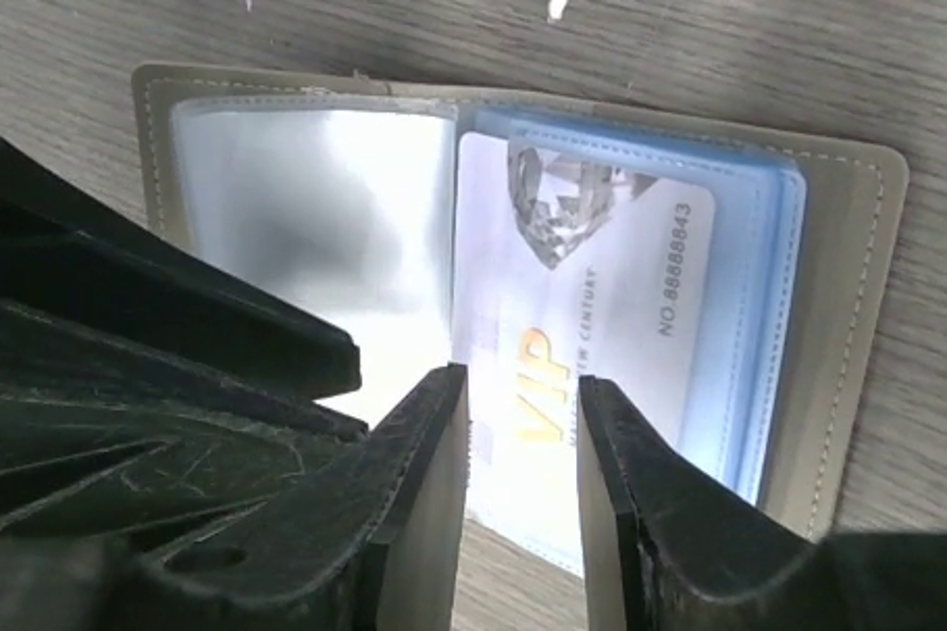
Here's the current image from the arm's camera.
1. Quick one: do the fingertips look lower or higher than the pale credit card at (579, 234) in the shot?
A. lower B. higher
A
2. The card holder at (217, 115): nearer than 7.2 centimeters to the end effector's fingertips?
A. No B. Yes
A
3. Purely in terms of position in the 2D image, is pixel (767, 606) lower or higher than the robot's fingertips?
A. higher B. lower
B
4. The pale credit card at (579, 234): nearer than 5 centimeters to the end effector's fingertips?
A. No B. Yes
B
